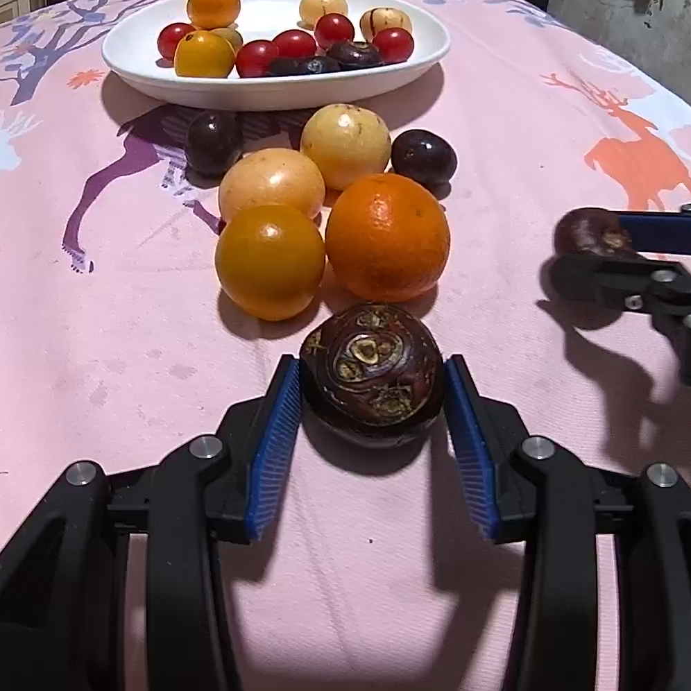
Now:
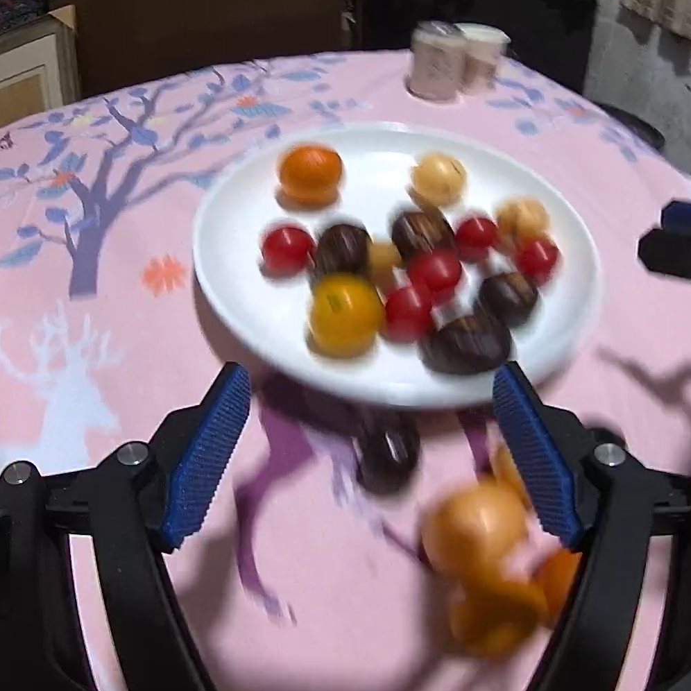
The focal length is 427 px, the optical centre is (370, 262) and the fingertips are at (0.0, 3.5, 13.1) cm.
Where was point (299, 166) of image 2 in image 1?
out of view
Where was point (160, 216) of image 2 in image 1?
[93, 51]
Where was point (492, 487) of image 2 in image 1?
[291, 154]
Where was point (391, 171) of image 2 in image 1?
[285, 11]
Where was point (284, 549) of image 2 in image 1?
[107, 217]
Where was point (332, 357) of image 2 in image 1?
[184, 76]
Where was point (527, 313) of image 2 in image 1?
[364, 62]
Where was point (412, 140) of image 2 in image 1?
out of view
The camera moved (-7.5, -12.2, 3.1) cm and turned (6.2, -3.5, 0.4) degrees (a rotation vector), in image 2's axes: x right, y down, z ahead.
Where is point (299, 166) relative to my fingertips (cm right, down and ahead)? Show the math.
Match in image 1: out of view, so can't triangulate
Depth by eye ≈ 28.3 cm
Right of the camera ≈ -4.8 cm
Down from the camera ≈ -6.5 cm
Offset = (right, down, depth) - fingertips = (-4.8, -6.5, 28.3) - (0.0, 3.5, 13.1) = (-4.8, -10.0, 15.2) cm
Is that point where the fingertips would close? no
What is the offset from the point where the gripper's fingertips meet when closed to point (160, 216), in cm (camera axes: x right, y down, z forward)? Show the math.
Match in image 1: (93, 51)
Lens distortion: too large to triangulate
Depth by eye ≈ 29.8 cm
Right of the camera ≈ -16.1 cm
Down from the camera ≈ -3.5 cm
Offset = (right, down, depth) - fingertips = (-16.1, -3.5, 29.8) - (0.0, 3.5, 13.1) = (-16.1, -7.0, 16.7) cm
Is that point where the fingertips would close? no
